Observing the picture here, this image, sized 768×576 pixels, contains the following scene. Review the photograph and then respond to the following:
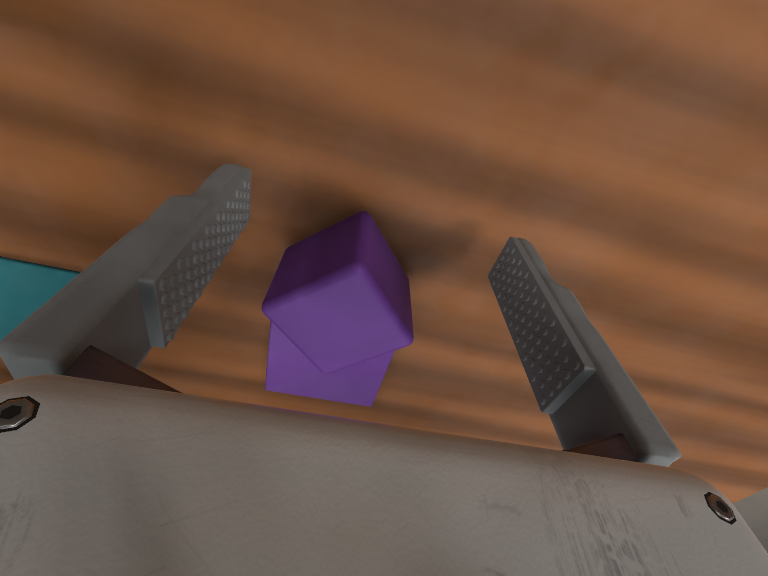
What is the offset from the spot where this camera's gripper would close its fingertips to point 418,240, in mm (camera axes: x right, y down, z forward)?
(19, 0, 35)

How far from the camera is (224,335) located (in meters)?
0.223

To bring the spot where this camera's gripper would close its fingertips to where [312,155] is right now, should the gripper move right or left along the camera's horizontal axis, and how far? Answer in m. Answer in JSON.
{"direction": "left", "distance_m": 0.030}

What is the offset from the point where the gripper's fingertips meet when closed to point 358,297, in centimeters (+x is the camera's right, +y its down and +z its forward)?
(-0.9, 2.8, -0.6)

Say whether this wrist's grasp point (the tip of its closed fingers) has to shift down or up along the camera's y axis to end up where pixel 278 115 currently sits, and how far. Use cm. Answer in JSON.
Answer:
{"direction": "up", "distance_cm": 4.6}

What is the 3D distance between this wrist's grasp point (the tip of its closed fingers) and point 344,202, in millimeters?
33

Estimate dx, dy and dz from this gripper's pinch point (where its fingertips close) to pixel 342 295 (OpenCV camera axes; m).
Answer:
(-0.015, 0.028, -0.007)

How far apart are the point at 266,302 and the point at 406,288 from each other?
69mm

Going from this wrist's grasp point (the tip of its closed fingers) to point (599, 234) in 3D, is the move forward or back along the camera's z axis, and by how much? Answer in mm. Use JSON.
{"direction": "forward", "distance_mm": 32}

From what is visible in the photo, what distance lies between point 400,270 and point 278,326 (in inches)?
2.62

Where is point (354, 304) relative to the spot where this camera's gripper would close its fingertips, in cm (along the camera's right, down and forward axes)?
(-1.1, 3.1, -0.4)

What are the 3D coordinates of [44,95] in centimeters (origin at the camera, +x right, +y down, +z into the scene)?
(-13.5, -7.7, 13.9)

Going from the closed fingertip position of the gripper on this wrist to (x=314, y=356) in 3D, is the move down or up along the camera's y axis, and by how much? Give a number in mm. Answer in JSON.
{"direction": "down", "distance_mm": 56}

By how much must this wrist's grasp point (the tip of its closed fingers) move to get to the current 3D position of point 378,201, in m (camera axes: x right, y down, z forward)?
(-0.002, -0.017, 0.022)

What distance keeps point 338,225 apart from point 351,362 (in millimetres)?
65

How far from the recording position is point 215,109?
142 millimetres

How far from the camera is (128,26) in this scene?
0.126 m

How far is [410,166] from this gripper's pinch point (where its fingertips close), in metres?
0.034

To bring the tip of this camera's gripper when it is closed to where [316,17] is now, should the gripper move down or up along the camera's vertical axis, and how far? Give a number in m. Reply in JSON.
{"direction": "up", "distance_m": 0.071}

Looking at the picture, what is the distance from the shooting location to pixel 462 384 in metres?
0.252
